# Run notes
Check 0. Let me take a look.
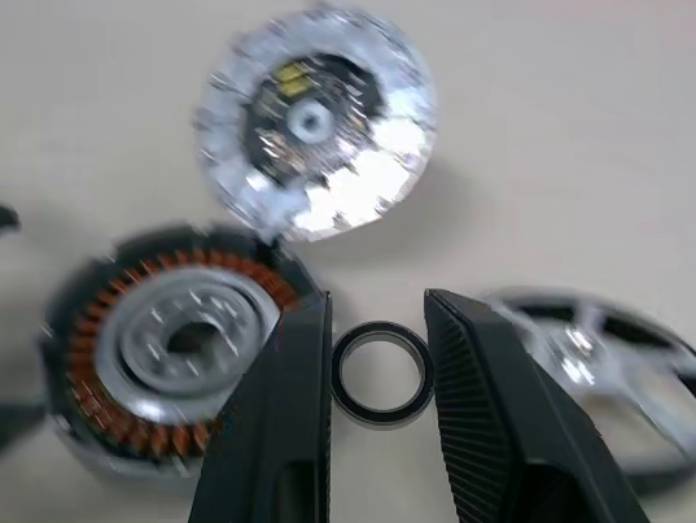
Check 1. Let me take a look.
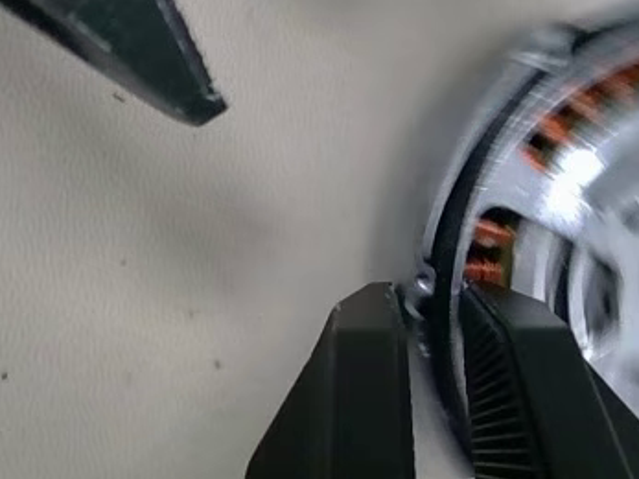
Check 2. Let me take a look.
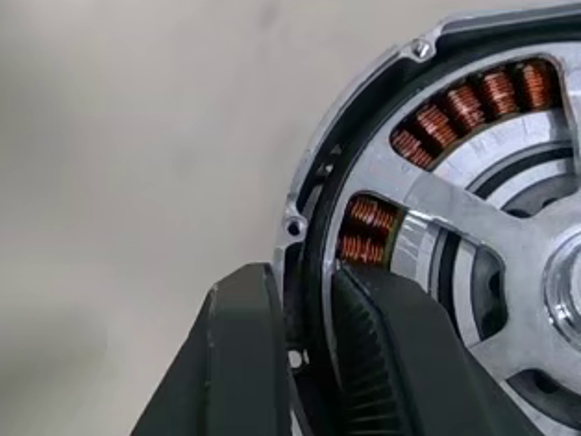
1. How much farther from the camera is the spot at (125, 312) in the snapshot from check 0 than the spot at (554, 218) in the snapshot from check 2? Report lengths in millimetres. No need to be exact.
59 mm.
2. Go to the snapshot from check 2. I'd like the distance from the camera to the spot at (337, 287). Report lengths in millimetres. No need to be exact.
89 mm.
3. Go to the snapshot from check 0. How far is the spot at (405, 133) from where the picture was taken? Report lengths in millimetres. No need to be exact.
177 mm.
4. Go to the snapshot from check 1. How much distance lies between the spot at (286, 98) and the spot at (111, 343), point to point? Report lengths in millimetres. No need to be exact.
44 mm.
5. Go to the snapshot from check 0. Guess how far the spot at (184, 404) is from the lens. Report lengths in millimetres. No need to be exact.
142 mm.
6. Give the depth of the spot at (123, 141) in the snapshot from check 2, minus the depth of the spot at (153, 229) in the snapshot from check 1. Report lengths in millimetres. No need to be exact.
28 mm.
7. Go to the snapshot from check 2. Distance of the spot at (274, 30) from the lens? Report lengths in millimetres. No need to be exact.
139 mm.
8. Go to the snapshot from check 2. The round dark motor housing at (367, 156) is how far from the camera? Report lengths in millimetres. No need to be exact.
103 mm.
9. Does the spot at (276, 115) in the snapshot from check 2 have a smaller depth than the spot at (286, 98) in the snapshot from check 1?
No.
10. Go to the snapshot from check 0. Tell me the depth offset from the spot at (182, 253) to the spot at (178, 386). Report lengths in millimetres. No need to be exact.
-36 mm.
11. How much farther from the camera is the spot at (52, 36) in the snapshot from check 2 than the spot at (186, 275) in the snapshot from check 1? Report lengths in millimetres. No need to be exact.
30 mm.
